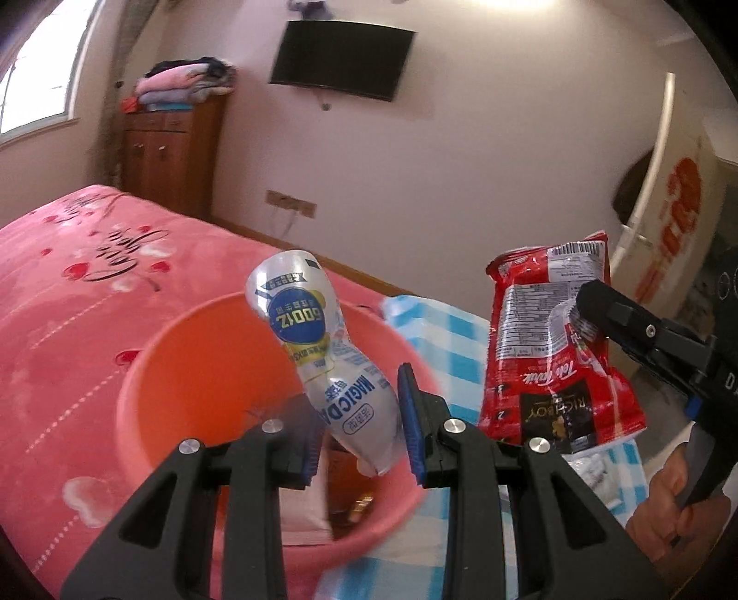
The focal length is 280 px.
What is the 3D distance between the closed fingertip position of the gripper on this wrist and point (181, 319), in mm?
152

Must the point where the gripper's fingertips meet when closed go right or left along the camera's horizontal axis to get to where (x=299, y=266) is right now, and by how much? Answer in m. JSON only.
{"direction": "left", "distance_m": 0.026}

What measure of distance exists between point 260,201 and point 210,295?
1.320 meters

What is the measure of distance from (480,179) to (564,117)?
62.6 cm

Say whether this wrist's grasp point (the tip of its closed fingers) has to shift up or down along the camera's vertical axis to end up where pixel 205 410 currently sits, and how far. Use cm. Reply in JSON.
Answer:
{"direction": "down", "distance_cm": 6.5}

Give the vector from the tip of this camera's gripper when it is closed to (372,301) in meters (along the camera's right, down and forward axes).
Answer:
(0.019, -0.037, 0.570)

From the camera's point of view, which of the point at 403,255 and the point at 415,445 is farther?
the point at 403,255

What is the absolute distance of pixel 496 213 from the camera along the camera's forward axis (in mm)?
1321

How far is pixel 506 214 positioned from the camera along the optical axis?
1.308 m

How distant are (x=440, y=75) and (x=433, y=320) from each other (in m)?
1.292

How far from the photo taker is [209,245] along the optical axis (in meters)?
0.674

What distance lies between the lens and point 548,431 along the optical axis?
3.52 inches

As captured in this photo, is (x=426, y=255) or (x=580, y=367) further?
(x=426, y=255)

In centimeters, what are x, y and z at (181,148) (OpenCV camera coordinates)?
(-111.4, -93.1, 126.2)

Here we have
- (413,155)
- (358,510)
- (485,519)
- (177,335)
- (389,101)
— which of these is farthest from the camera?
(413,155)

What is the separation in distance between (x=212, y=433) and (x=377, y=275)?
151.1 cm

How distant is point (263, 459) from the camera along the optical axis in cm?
6.1

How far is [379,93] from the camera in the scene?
1094 millimetres

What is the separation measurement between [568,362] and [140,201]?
1252 millimetres

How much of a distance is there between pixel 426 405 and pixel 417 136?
4.794 ft

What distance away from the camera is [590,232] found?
1.182 meters

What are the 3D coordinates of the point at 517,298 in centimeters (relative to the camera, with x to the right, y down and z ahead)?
(7.2, -0.2, 12.0)

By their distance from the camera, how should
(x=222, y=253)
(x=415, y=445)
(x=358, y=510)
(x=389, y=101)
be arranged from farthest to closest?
1. (x=389, y=101)
2. (x=222, y=253)
3. (x=358, y=510)
4. (x=415, y=445)

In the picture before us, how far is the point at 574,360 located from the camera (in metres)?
0.094

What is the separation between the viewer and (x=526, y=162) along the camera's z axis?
1138mm

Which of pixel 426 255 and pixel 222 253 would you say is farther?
pixel 426 255

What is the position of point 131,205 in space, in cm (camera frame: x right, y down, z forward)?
(-87.7, -36.2, 74.7)
